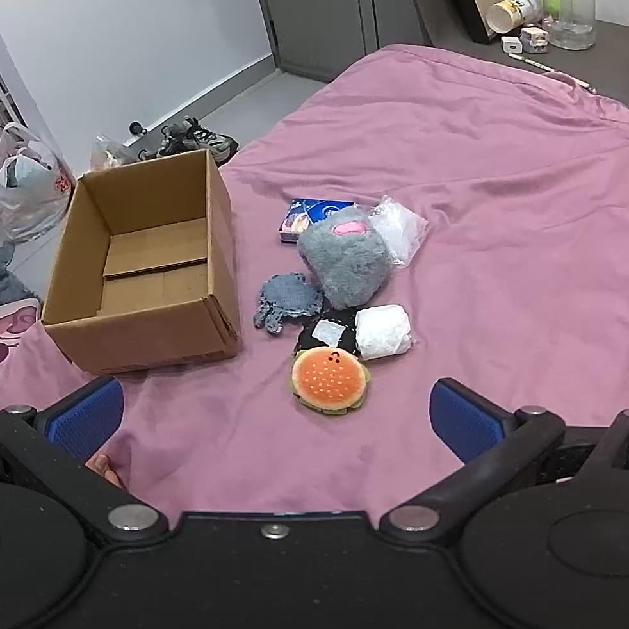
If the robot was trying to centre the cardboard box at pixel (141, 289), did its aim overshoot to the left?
no
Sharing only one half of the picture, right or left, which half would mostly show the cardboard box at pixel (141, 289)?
left
